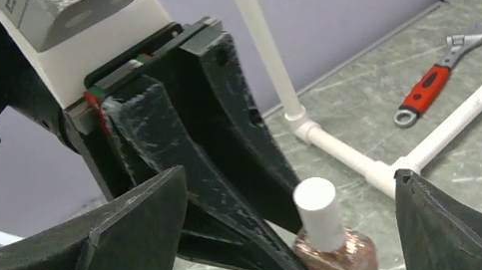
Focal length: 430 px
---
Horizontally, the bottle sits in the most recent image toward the right.
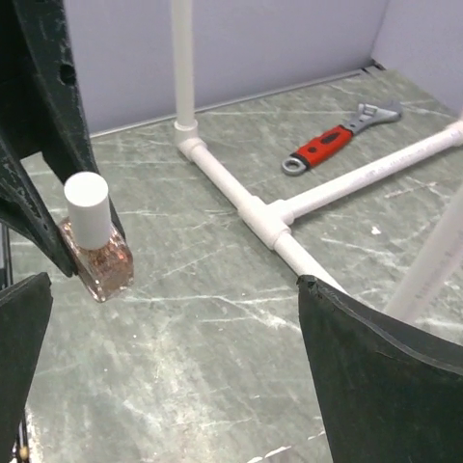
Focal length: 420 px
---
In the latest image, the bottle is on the left.
